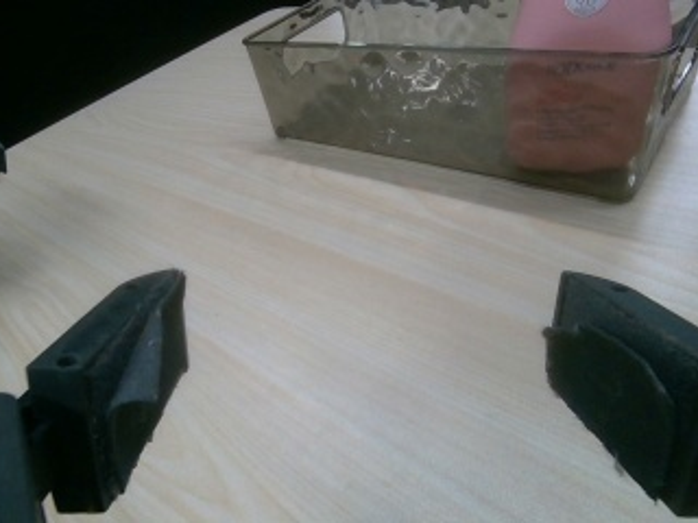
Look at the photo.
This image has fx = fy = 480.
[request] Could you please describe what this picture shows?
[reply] Two dark gripper fingers are spread over a pale wood-grain table, with a translucent container holding a pink item towards the back.
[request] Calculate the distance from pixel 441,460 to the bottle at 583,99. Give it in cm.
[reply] 17.2 centimetres.
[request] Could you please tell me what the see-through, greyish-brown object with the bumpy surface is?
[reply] It is a translucent plastic basket or storage bin with a cut-out handle.
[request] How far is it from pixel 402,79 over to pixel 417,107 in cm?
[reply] 1.8 centimetres.
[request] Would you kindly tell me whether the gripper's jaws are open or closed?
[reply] The gripper's jaws are open, with nothing held between them.
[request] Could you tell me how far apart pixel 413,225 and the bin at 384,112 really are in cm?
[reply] 7.8 centimetres.
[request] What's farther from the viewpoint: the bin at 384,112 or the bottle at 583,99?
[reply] The bin.
